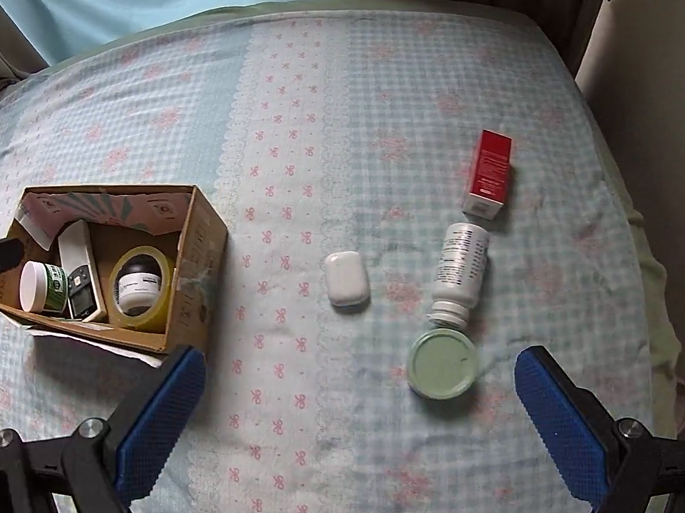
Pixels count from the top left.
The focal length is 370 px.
**Question:** Quick check: width of the white bottle near 455,290?
[1] 4.8 cm
[2] 1.4 cm
[3] 2.5 cm
**Answer:** [1] 4.8 cm

**Question:** How far does the camera sit from the white bottle near 455,290?
[1] 35.2 cm
[2] 161.3 cm
[3] 75.4 cm
**Answer:** [1] 35.2 cm

**Question:** Can you see whether the green lid near 442,363 or the cardboard box near 170,218 is farther from the camera?
[1] the green lid
[2] the cardboard box
**Answer:** [2] the cardboard box

